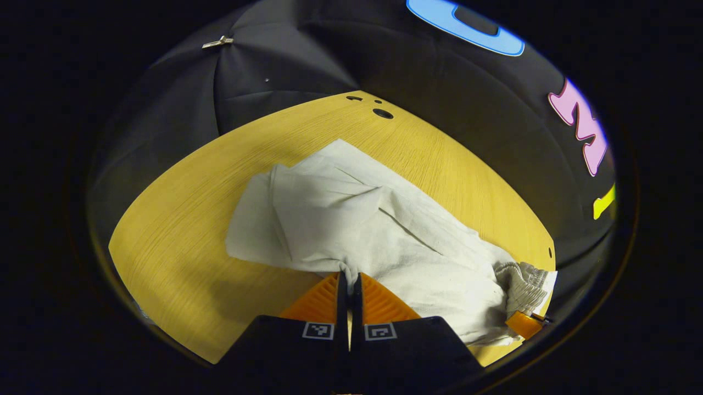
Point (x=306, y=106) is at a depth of 325 millimeters.
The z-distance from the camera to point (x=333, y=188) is 189 millimeters.
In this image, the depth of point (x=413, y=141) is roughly 336 millimeters.
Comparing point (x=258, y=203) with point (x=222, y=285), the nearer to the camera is point (x=222, y=285).
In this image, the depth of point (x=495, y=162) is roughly 388 millimeters.
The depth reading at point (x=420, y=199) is 223 millimeters.
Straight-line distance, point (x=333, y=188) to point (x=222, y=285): 162 millimeters.
